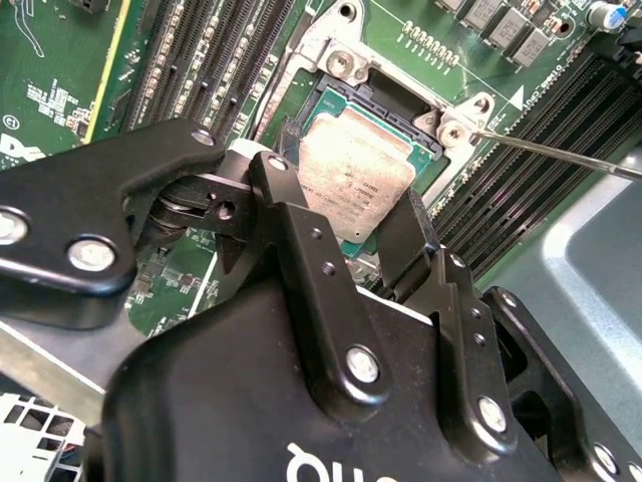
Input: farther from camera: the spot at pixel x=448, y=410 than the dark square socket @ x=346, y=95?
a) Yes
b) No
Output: b)
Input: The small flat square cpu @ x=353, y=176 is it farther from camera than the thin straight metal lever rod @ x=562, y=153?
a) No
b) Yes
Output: b)
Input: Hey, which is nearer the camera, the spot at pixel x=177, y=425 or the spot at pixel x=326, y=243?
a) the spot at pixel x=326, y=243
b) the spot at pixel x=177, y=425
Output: b)
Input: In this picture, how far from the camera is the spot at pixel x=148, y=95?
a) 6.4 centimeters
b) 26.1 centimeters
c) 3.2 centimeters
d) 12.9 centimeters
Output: d)
